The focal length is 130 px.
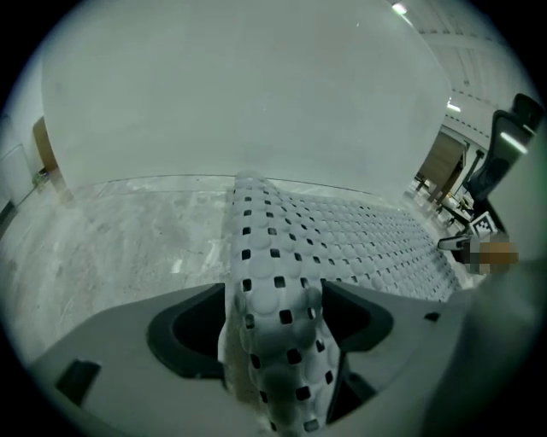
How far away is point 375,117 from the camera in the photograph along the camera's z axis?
0.251 meters

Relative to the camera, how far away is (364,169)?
0.357 m

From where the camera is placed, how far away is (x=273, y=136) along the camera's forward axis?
0.897 ft

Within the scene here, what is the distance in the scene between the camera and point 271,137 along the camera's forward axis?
0.898 ft

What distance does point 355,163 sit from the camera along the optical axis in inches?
13.43

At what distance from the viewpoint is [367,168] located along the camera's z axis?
1.169 ft

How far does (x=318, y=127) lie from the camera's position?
0.269m
